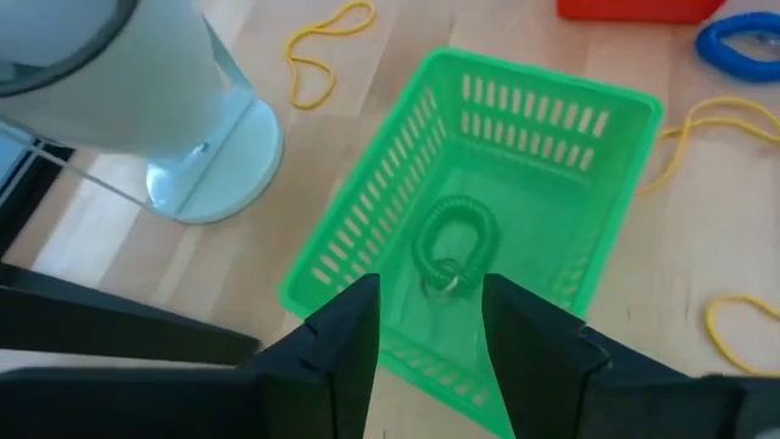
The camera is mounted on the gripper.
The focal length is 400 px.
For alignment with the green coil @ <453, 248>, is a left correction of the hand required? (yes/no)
No.
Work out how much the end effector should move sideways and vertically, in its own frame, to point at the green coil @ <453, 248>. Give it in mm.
Go 22 mm to the right and 31 mm down.
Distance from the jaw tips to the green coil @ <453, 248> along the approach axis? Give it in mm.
That'd be 101 mm.
